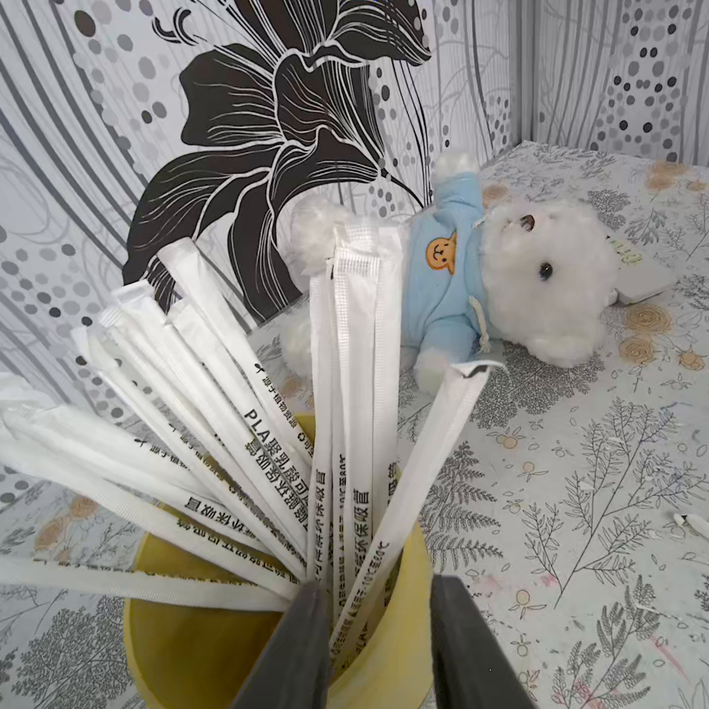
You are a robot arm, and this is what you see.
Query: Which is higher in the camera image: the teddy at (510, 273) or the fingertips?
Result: the teddy at (510, 273)
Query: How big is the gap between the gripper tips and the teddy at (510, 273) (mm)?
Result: 286
